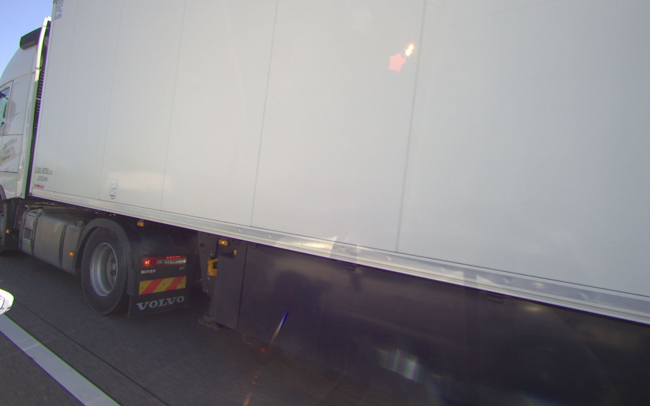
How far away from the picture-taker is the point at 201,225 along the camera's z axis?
9.50ft

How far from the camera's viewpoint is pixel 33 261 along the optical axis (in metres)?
4.84

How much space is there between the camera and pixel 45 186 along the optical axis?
189 inches

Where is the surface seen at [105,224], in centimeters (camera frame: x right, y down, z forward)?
(-307, 16, 464)

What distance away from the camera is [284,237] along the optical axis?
2438mm

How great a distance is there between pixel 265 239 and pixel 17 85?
20.4 feet

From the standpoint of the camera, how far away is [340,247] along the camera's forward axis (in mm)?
2202

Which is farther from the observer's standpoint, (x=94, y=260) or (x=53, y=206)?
(x=53, y=206)

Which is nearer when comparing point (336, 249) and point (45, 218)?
point (336, 249)

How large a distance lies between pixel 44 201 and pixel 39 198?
0.56 ft

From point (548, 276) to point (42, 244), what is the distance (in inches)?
243

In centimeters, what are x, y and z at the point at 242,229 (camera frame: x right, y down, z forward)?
(-67, 14, 266)

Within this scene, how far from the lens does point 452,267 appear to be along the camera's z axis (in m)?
1.81

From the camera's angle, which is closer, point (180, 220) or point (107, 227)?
point (180, 220)

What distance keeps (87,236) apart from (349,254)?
3.74 meters

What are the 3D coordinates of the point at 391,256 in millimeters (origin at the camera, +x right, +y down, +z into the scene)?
(393, 259, 2008)

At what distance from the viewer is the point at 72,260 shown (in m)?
4.32

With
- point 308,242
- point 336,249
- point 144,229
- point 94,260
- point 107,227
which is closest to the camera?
point 336,249

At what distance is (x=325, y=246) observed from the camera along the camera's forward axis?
7.23 feet

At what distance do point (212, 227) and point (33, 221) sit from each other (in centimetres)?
391

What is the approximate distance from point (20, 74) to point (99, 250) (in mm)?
4073

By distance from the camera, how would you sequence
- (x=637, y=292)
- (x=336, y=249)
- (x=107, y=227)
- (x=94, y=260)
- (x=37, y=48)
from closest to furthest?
1. (x=637, y=292)
2. (x=336, y=249)
3. (x=94, y=260)
4. (x=107, y=227)
5. (x=37, y=48)

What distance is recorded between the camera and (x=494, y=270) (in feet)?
5.79
